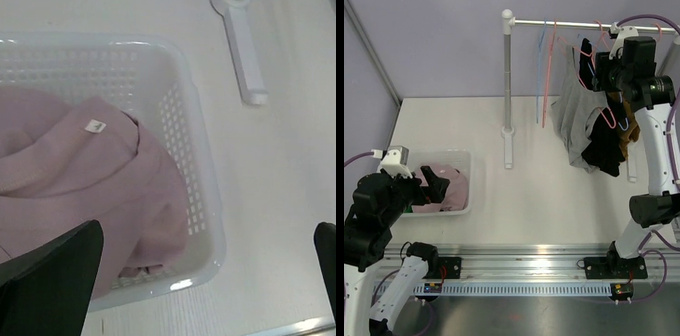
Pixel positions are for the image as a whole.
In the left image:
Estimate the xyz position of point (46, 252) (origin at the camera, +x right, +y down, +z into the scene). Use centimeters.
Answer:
(-3.4, 2.4, 10.6)

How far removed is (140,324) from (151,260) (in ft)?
0.393

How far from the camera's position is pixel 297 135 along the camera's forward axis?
517 mm

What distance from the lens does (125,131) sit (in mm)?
352

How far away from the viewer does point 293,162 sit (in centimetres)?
50.2

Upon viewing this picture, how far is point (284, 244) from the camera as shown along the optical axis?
0.462m

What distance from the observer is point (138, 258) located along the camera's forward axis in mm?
325

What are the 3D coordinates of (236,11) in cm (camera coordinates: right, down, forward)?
(10.3, -23.5, 54.1)

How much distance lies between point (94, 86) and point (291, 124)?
0.281 m

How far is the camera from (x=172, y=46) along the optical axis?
0.401m

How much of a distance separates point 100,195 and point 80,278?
184 millimetres

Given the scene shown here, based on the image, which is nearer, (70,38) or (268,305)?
(70,38)

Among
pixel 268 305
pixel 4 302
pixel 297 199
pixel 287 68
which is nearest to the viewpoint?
pixel 4 302

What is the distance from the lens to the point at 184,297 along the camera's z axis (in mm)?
421

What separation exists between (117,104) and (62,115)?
135mm

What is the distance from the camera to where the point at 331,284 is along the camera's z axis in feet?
0.401

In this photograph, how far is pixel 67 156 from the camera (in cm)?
31.3

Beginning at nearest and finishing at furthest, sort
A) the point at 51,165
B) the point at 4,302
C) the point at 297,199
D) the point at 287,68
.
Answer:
the point at 4,302 → the point at 51,165 → the point at 297,199 → the point at 287,68

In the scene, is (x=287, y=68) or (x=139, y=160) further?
(x=287, y=68)

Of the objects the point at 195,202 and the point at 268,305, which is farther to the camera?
the point at 268,305

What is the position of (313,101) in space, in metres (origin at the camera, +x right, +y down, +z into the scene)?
(0.226, -0.104, 0.542)

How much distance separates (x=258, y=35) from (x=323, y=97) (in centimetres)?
14.1

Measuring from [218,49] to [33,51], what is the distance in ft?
0.878
